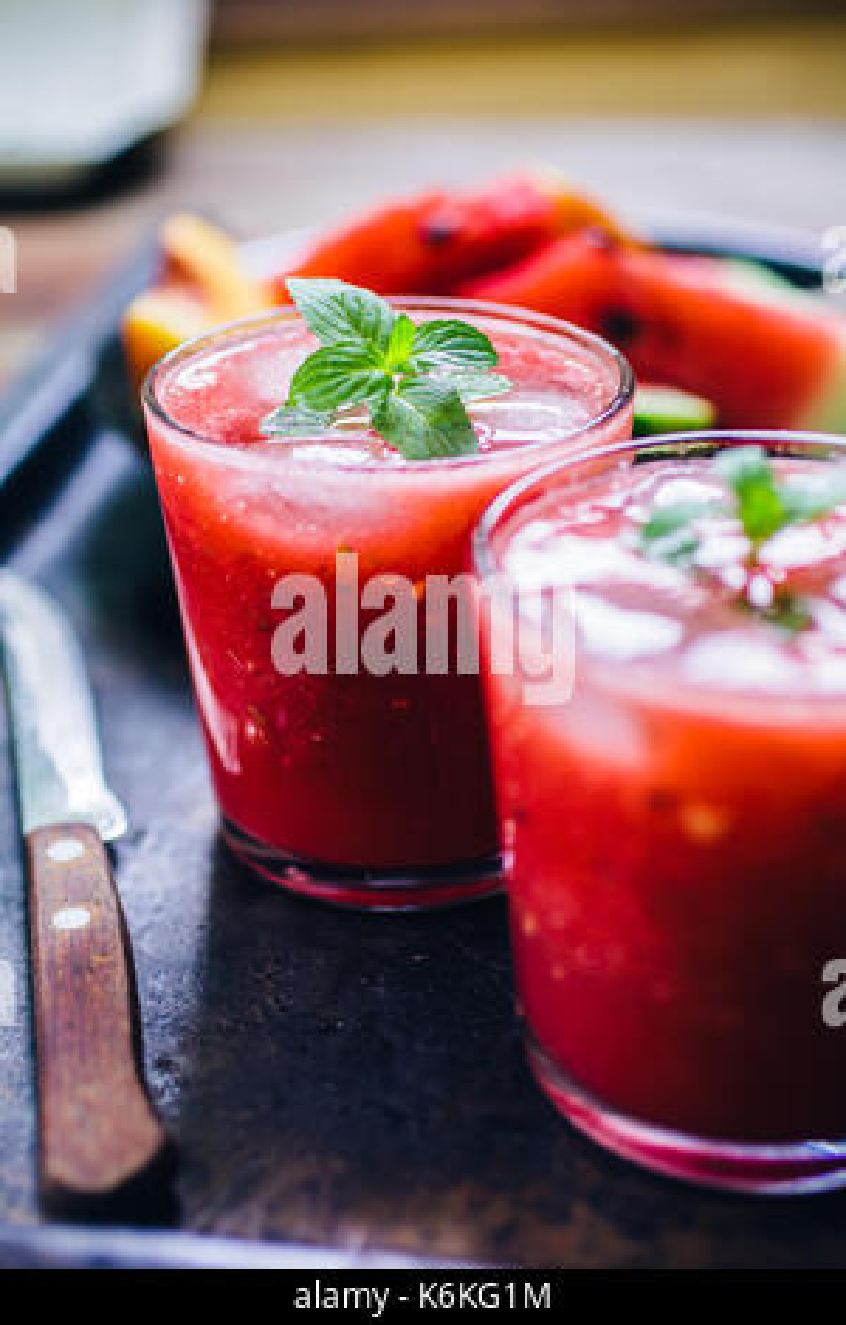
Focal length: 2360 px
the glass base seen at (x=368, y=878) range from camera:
423 mm
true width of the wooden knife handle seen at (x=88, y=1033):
16 mm
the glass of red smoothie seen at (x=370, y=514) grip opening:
82 mm
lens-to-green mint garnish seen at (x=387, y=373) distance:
402 mm
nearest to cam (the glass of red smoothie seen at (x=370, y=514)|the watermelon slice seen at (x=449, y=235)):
the glass of red smoothie
